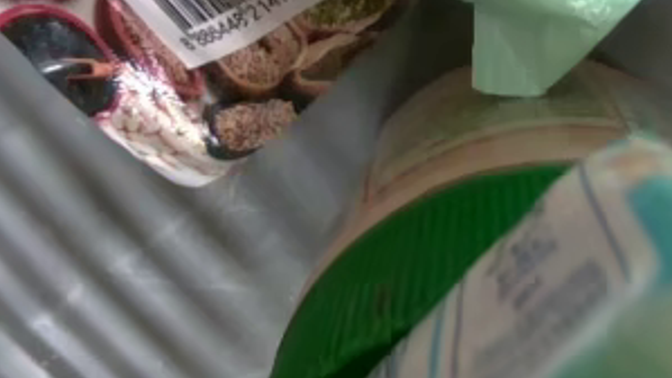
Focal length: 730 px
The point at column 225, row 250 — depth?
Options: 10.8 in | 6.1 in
6.1 in
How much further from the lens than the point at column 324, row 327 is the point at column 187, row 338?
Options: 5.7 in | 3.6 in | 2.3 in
3.6 in
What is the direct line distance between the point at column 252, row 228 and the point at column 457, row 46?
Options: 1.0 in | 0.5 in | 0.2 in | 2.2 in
2.2 in
